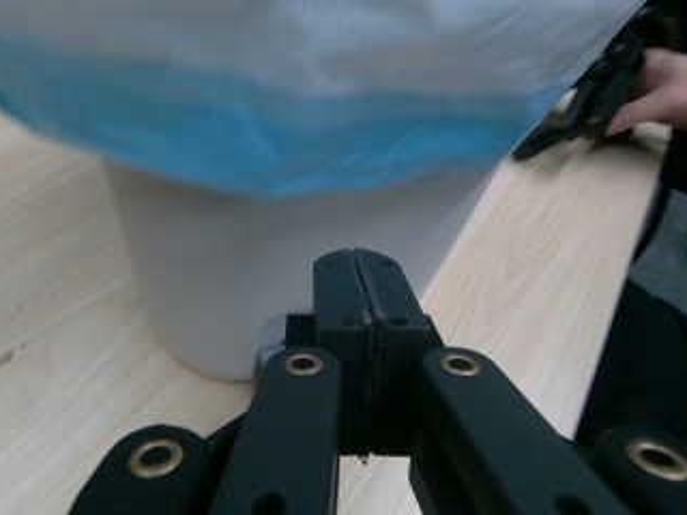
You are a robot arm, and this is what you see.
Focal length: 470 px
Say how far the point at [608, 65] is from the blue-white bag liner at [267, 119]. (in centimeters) Around 39.9 centimeters, point to point.
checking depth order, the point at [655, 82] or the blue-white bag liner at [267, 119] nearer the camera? The blue-white bag liner at [267, 119] is closer to the camera.
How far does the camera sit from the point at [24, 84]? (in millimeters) The point at [24, 84] sits about 100 millimeters away.
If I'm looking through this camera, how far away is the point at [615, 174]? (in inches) The camera is 17.5 inches from the point at [615, 174].
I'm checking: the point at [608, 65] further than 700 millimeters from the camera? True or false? False.
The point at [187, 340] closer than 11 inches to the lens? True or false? True.
